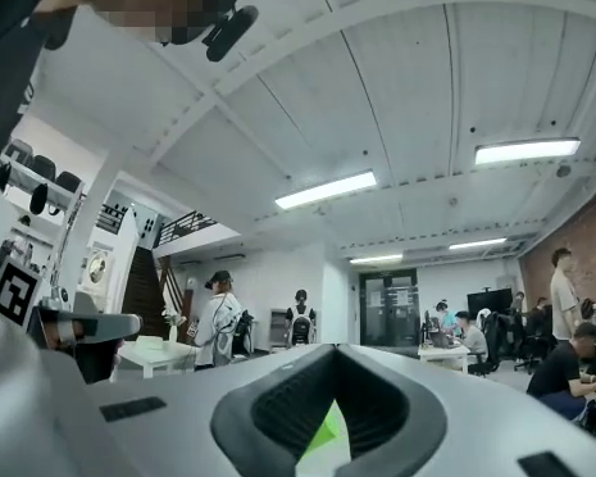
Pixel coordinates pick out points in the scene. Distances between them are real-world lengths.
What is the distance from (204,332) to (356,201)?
2.545 metres

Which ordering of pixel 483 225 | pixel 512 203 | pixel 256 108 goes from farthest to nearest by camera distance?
pixel 483 225
pixel 512 203
pixel 256 108

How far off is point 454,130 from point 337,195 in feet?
5.883

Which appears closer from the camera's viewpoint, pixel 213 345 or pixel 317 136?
pixel 213 345

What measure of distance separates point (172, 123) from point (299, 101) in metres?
1.469

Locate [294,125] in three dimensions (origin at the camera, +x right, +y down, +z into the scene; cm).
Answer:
(-7.0, -113.8, 182.4)

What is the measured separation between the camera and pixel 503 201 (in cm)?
209.4

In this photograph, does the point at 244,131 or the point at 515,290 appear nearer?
the point at 244,131

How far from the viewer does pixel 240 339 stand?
1601 mm

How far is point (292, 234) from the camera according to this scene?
14.068 ft

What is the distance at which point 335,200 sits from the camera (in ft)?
9.616

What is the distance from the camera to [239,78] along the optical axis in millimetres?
1279

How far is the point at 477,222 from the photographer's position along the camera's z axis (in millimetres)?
2803

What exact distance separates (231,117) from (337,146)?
1.152m

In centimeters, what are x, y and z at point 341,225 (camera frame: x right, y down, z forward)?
(83.9, -26.8, 369.4)

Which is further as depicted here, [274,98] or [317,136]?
[317,136]

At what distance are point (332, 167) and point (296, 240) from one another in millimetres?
2523

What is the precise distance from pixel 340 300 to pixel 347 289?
2.036ft

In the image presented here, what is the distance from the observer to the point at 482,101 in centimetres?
105.1

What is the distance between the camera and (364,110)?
154.0 centimetres

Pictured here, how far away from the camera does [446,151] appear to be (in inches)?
66.23

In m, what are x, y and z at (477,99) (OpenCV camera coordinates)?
(1.514, -1.300, 1.058)

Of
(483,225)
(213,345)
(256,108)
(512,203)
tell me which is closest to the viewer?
(213,345)
